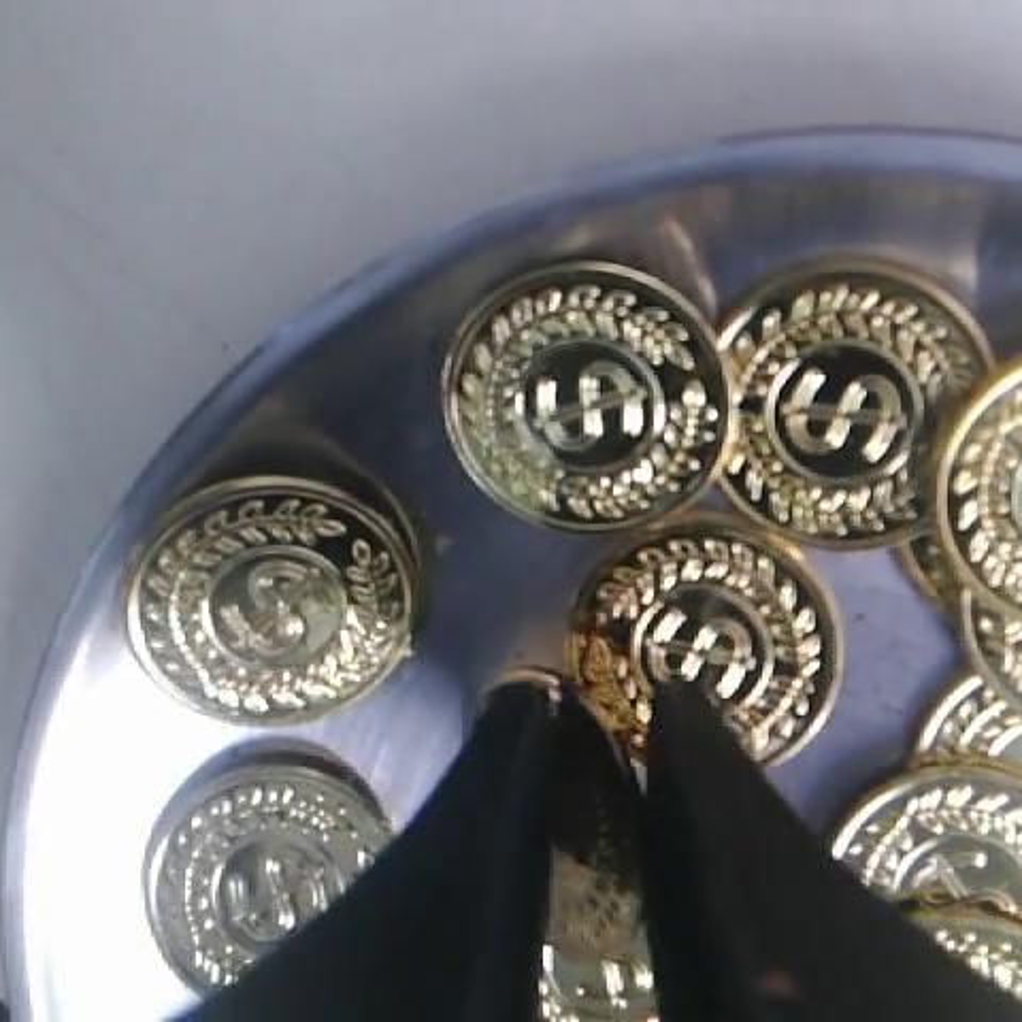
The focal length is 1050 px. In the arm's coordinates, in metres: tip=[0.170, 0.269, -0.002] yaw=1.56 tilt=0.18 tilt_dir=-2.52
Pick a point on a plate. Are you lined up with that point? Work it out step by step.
Plate: pixel (322, 407)
Where the gripper would land: (606, 763)
Gap right in the image ≈ -0.033 m
Gap up in the image ≈ 0.040 m
Image right, in the arm's axes = (cos(yaw), sin(yaw)) = (cos(1.56), sin(1.56)) = (0.011, 1.000)
Image up, in the arm's axes = (-sin(yaw), cos(yaw)) = (-1.000, 0.011)
Move = gap right × image right + gap up × image up = -0.033 × (0.011, 1.000) + 0.040 × (-1.000, 0.011) = (-0.040, -0.033) m
Target = tip + move = (0.170, 0.269) + (-0.040, -0.033) = (0.130, 0.236) m
Distance to move = √((-0.040)² + (-0.033)²) = 0.052 m
Lined up (within 0.02 m)? 0.052 ≥ 0.02, so no
